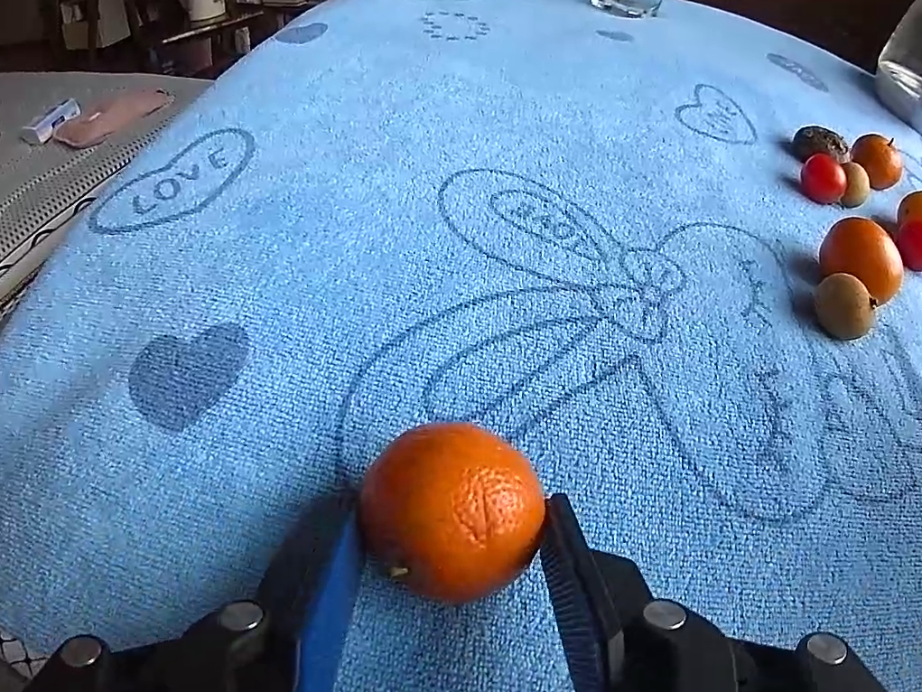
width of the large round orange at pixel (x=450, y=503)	1.5 inches
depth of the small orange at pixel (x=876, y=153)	10.3 inches
